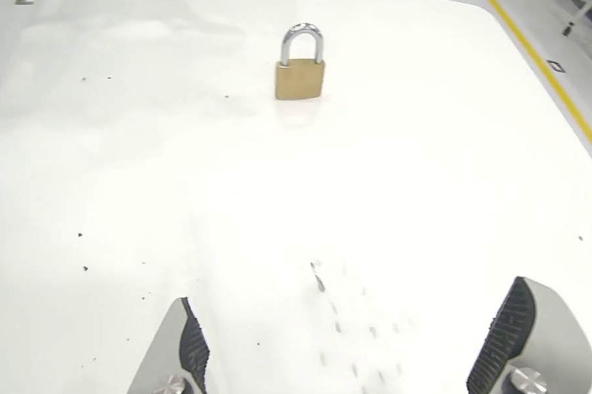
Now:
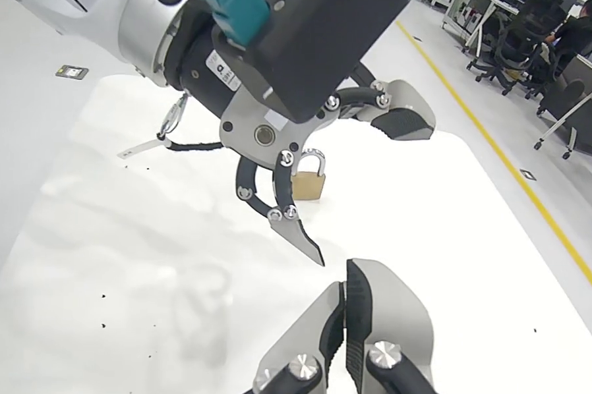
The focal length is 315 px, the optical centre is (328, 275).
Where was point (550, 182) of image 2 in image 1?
[581, 75]
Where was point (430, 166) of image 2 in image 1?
[453, 46]
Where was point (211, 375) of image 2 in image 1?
[213, 312]
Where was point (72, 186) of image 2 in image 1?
[27, 111]
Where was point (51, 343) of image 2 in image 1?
[30, 293]
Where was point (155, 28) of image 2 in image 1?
out of view
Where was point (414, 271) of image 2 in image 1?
[439, 176]
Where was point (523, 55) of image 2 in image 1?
out of view
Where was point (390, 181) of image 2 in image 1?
[405, 68]
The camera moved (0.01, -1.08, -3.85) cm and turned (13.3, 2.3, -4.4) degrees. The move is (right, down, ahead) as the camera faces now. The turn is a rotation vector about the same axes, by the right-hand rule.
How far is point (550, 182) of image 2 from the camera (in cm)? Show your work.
Same point in image 1: (581, 75)
Lens distortion: too large to triangulate
Depth ≈ 234.1 cm
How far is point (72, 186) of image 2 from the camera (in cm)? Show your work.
Same point in image 1: (27, 111)
Lens distortion: too large to triangulate
Depth ≈ 30.0 cm
